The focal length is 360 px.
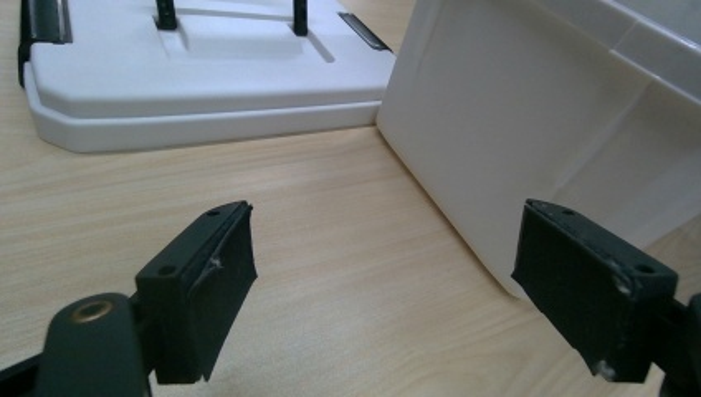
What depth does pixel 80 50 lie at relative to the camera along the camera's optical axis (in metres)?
0.20

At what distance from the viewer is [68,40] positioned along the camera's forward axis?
0.666 ft

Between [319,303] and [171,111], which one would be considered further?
[171,111]

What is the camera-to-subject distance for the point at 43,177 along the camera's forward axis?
0.562 feet

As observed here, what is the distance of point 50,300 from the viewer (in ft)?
0.45

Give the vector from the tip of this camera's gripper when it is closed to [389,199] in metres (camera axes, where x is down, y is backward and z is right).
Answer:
(-0.007, -0.113, 0.015)

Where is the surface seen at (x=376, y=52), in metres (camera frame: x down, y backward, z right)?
(-0.120, -0.294, 0.021)

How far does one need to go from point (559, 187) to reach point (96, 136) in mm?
231

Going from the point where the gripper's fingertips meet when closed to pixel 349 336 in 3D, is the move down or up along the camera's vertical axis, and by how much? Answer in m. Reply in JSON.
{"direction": "down", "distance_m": 0.055}

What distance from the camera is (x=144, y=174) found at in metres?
0.19

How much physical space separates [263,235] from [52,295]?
0.09 meters

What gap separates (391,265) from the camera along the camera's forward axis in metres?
0.19

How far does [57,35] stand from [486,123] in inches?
9.66

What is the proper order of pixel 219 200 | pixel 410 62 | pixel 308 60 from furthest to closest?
pixel 308 60 > pixel 410 62 > pixel 219 200

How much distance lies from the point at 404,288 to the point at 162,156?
0.15m

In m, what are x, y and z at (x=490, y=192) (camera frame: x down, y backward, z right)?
(-0.003, -0.195, 0.076)

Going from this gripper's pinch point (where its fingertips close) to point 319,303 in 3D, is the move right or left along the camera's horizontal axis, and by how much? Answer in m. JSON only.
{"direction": "left", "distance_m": 0.024}

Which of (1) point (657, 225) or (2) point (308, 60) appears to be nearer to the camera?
(1) point (657, 225)

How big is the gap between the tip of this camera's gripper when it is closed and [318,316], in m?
0.07

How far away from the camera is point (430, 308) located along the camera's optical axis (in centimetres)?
18.2

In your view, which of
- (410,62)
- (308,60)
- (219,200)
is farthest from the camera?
(308,60)

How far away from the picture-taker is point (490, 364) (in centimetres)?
17.0

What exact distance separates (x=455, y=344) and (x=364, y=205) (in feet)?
0.30

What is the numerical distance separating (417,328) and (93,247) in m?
0.15

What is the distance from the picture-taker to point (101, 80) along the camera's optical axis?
18.8 centimetres

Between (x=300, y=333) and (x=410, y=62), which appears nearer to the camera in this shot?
(x=300, y=333)

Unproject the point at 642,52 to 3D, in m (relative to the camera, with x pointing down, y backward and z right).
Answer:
(-0.053, -0.128, 0.105)
